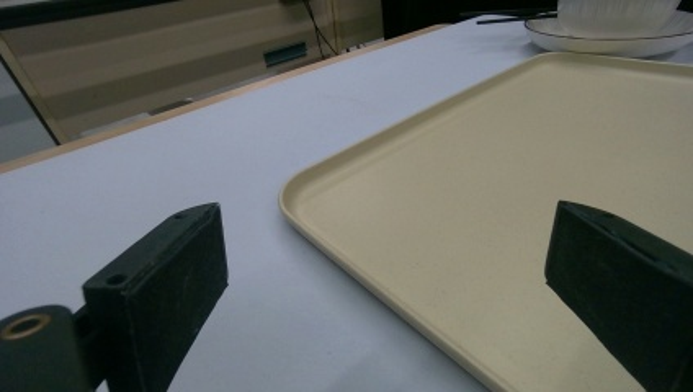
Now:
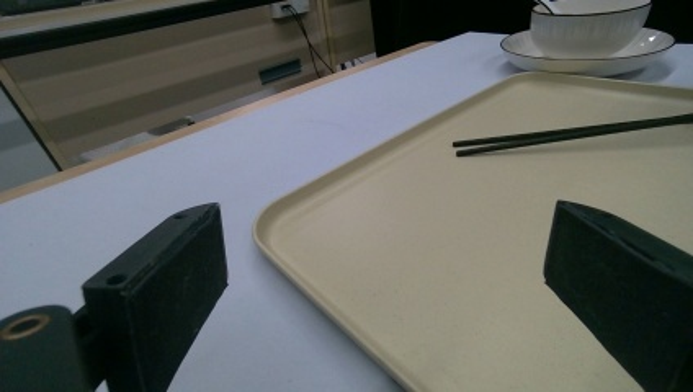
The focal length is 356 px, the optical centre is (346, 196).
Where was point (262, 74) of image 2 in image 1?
[266, 56]
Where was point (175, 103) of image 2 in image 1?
[178, 83]
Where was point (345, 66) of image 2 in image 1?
[350, 50]
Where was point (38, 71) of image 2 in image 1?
[38, 44]
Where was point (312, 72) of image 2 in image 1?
[318, 56]
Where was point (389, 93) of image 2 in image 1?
[408, 72]
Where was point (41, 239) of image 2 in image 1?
[53, 207]
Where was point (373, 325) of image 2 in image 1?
[413, 298]
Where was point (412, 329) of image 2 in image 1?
[455, 302]
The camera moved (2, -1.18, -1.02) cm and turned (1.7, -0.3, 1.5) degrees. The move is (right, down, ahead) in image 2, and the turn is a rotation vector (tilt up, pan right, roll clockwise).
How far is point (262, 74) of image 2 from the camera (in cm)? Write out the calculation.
Match in image 1: (266, 56)
Lens distortion: small
Without the rotation = (266, 56) rotated by (-1.7, 0.3, -1.5) degrees = (265, 70)
Parallax in y = 70 - 74 = -4 px, too small to triangulate
Depth by eye: about 145.2 cm
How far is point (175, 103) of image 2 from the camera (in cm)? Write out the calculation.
Match in image 1: (178, 83)
Lens distortion: small
Without the rotation = (178, 83) rotated by (-1.7, 0.3, -1.5) degrees = (179, 99)
Parallax in x = 179 - 175 = 4 px, too small to triangulate
Depth by eye: about 128.9 cm
